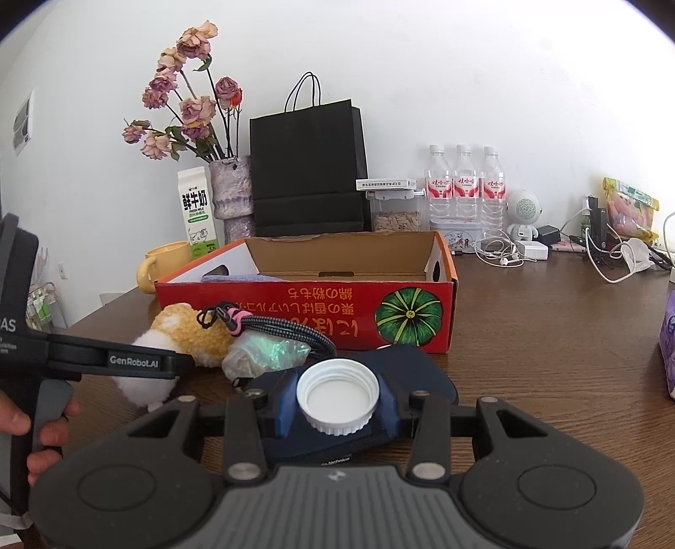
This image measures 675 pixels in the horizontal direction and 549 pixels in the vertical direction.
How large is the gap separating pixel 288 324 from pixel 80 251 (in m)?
1.48

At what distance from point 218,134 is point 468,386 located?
0.80 metres

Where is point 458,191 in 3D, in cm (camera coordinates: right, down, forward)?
(26.2, -24.8, 62.0)

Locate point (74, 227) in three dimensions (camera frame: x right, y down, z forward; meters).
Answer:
(-1.234, -0.363, 1.046)

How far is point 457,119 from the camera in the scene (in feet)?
1.96

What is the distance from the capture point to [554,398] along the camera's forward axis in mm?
199

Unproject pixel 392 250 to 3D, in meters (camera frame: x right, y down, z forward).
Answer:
(0.083, -0.083, 0.473)

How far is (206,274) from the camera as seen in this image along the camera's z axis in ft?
1.37

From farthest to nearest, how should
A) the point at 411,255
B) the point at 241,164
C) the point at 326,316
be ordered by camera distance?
1. the point at 241,164
2. the point at 411,255
3. the point at 326,316

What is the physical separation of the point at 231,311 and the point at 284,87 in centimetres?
69.8

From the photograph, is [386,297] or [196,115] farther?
[196,115]

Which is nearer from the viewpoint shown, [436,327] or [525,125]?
[436,327]

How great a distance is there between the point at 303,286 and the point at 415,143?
55.5 centimetres

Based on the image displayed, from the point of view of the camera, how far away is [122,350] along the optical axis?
6.10 inches

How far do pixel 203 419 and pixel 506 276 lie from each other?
488mm

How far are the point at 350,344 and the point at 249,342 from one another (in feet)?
0.35

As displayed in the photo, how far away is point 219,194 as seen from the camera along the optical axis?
0.68 metres

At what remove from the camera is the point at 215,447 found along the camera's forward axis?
188 mm

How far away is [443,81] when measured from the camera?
1.853 feet

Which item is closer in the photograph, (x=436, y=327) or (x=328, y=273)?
(x=436, y=327)

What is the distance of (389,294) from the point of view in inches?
10.30

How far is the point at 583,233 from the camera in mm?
576

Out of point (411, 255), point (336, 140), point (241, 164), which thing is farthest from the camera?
point (241, 164)
